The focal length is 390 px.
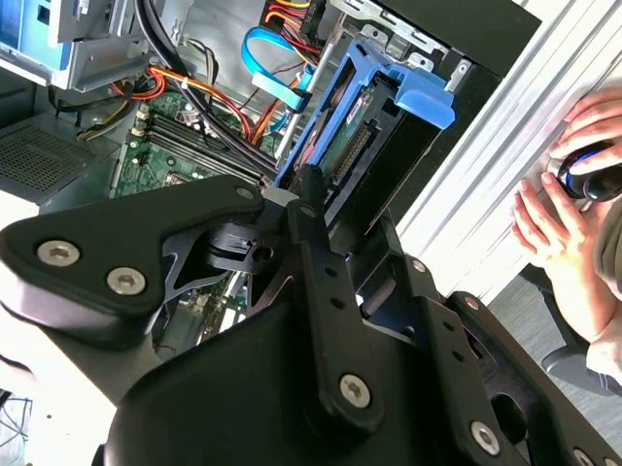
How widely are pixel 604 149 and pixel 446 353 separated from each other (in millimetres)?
421

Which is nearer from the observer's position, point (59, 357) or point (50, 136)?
point (59, 357)

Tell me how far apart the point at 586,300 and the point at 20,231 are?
23.51 inches

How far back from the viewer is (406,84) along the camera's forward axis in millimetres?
115

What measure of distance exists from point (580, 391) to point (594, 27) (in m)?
2.16

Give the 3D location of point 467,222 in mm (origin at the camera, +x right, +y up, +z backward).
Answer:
(199, 10, -483)

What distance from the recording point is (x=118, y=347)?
0.07 m

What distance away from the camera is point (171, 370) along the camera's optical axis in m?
0.06

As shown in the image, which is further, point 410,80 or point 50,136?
point 50,136

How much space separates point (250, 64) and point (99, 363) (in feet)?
0.69

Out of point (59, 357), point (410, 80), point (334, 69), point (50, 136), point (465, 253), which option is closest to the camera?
point (59, 357)

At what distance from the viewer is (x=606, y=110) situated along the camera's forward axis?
1.232 ft

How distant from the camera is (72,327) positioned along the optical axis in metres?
0.07

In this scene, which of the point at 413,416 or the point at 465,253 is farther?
the point at 465,253

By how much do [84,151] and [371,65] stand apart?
362mm

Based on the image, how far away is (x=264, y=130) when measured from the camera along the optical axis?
0.36 meters

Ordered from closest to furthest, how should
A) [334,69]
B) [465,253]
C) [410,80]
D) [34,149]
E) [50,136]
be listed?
1. [410,80]
2. [334,69]
3. [34,149]
4. [50,136]
5. [465,253]

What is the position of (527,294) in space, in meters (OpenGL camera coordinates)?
(0.911, -0.268, -1.601)

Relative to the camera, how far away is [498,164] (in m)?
0.44

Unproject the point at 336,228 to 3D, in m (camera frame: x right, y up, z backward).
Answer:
(0.010, 0.001, -0.140)

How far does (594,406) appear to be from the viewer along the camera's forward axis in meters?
1.97

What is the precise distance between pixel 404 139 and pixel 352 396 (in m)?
0.09

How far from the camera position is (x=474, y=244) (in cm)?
49.9
